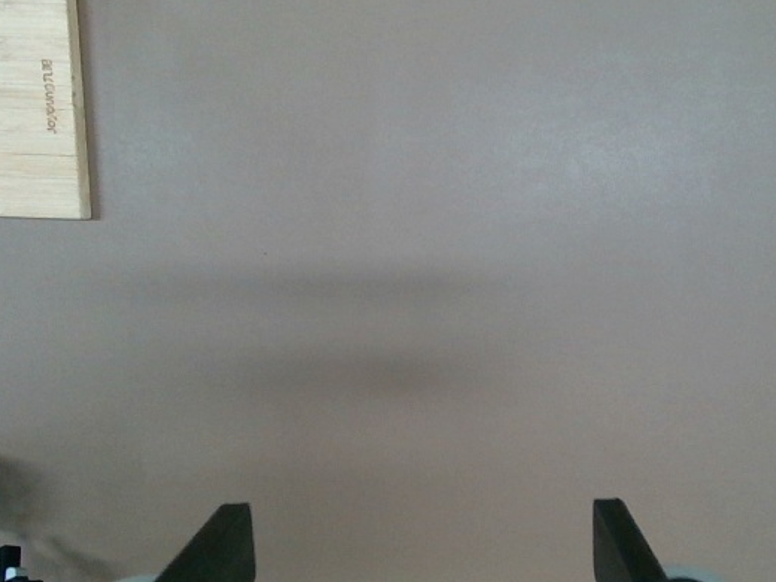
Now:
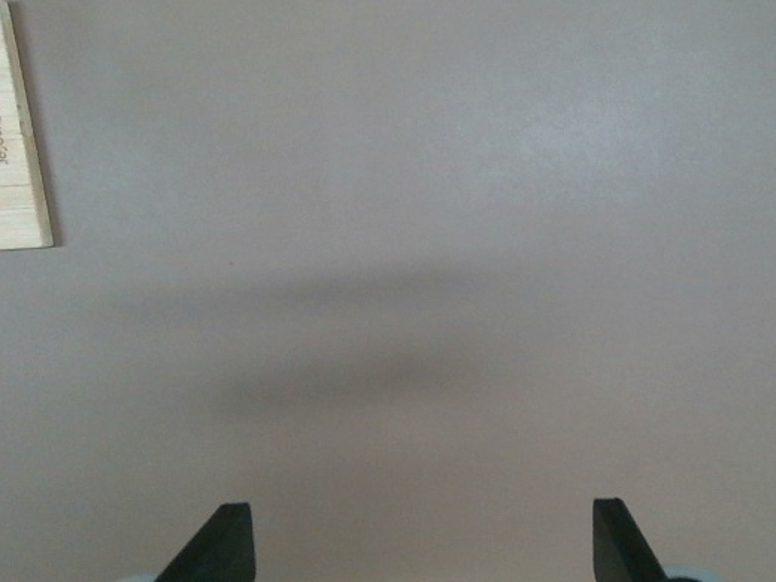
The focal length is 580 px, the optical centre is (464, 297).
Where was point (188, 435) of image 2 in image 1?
[204, 421]
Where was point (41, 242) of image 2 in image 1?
[79, 214]
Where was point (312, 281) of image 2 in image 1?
[345, 279]
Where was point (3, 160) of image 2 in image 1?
[52, 129]
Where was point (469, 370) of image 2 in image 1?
[493, 385]
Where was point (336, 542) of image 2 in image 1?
[340, 544]
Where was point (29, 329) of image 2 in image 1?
[57, 299]
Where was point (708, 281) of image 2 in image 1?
[745, 318]
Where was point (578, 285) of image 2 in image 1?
[613, 310]
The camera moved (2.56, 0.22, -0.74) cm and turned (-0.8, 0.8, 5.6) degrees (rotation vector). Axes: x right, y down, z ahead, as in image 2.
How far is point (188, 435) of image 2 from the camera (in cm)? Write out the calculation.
In image 1: (204, 421)
Lens distortion: small
With the camera's turn undone = (204, 421) rotated by (0.8, -0.8, -5.6) degrees = (208, 439)
Shift in x = 208 − 188 = 20 px
Pixels from centre = 208 − 464 = -256 px
Depth = (focal length × move right − pixels from centre × move ahead) / shift = (580 × 2.56 − (-256) × (-0.74)) / 20 = (1484.8 − 189.44) / 20 = 1295.36 / 20 = 64.8 cm
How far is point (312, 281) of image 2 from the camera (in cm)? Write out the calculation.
In image 1: (345, 279)
Lens distortion: small
With the camera's turn undone = (345, 279) rotated by (0.8, -0.8, -5.6) degrees = (335, 283)
Shift in x = 335 − 312 = 23 px
Pixels from centre = 335 − 464 = -129 px
Depth = (focal length × move right − pixels from centre × move ahead) / shift = (580 × 2.56 − (-129) × (-0.74)) / 23 = (1484.8 − 95.46) / 23 = 1389.34 / 23 = 60.4 cm
